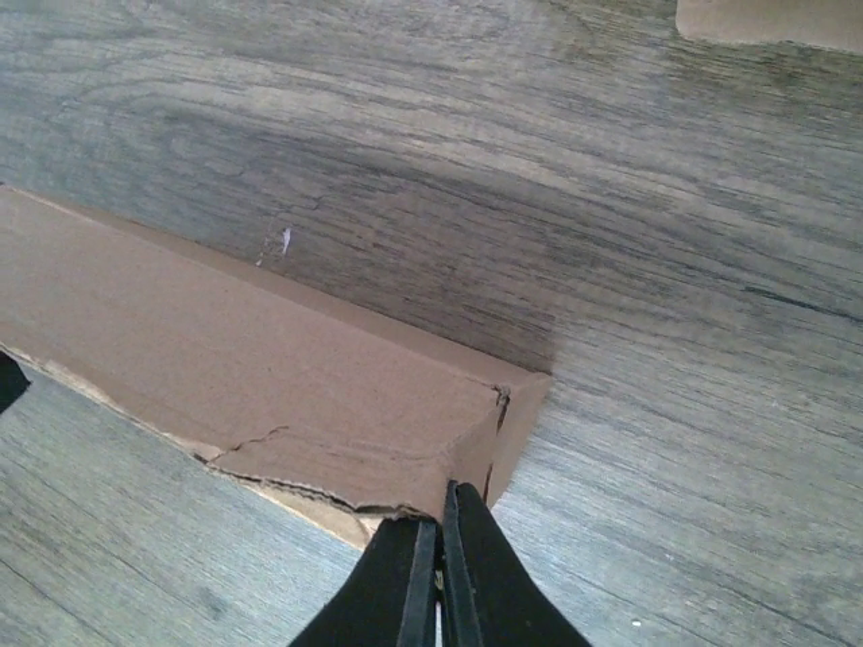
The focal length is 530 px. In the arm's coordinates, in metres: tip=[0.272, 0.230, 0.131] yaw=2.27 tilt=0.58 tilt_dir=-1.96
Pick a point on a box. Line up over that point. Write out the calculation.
Box: pixel (306, 396)
Where the gripper would land: (437, 513)
Error right in the image ≈ -0.030 m
Error up in the image ≈ 0.020 m
Image right, in the arm's axes = (cos(yaw), sin(yaw)) = (cos(2.27), sin(2.27)) = (-0.644, 0.765)
Image up, in the arm's axes = (-sin(yaw), cos(yaw)) = (-0.765, -0.644)
Move = error right × image right + error up × image up = -0.030 × (-0.644, 0.765) + 0.020 × (-0.765, -0.644) = (0.004, -0.036) m
Target = tip + move = (0.272, 0.230) + (0.004, -0.036) = (0.276, 0.194) m
Distance to move = √(0.004² + (-0.036)²) = 0.036 m
Lined up before the move (within 0.02 m)? 0.036 ≥ 0.02, so no
